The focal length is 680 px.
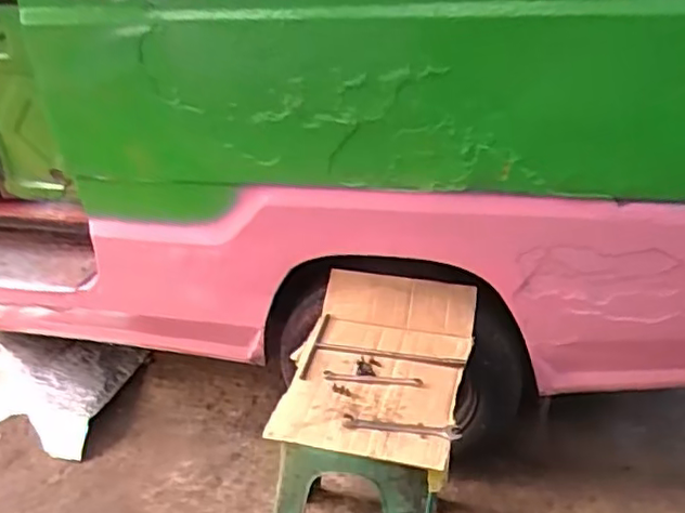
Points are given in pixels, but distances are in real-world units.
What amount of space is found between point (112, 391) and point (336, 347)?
2.653 feet

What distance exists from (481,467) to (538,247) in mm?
674

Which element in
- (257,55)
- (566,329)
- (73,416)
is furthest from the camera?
(73,416)

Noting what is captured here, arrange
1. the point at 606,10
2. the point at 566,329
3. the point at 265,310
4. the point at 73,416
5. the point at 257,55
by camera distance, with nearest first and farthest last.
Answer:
the point at 606,10, the point at 257,55, the point at 566,329, the point at 265,310, the point at 73,416

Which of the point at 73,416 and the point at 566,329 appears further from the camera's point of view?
the point at 73,416

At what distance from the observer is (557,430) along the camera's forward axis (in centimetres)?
162.5

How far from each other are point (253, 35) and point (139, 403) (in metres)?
1.09

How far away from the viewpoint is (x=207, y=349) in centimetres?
158.8

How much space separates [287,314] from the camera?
1.48 m

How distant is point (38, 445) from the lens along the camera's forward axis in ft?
5.61

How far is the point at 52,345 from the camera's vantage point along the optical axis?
1854mm

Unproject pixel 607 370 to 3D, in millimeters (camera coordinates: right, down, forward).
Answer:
(525, 226, 1301)

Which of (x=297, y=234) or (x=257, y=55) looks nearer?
(x=257, y=55)

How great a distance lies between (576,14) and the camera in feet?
3.14

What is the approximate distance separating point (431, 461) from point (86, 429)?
100.1cm

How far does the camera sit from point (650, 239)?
43.33 inches

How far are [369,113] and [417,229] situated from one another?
0.760 feet

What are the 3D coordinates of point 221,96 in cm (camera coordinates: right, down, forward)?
(-20.4, -27.2, 118.7)

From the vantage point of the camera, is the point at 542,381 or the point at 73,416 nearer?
the point at 542,381

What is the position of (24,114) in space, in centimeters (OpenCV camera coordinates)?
(-66.4, -29.7, 148.6)

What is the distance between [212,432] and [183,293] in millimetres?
438

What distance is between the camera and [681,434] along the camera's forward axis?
5.282 feet

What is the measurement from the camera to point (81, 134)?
1432mm
